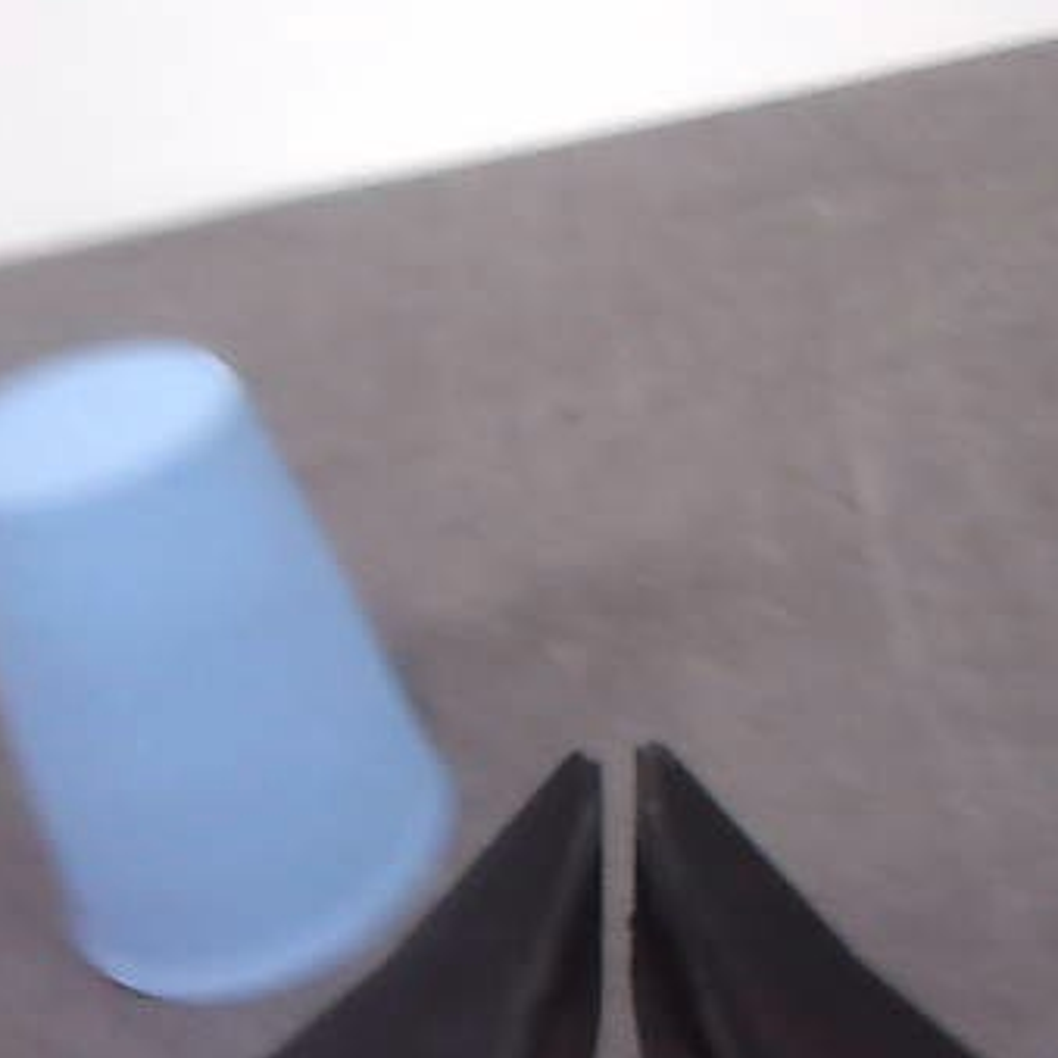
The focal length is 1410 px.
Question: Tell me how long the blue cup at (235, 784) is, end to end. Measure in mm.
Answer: Best guess, 131 mm.

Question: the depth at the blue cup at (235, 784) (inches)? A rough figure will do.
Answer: That's 10 in.

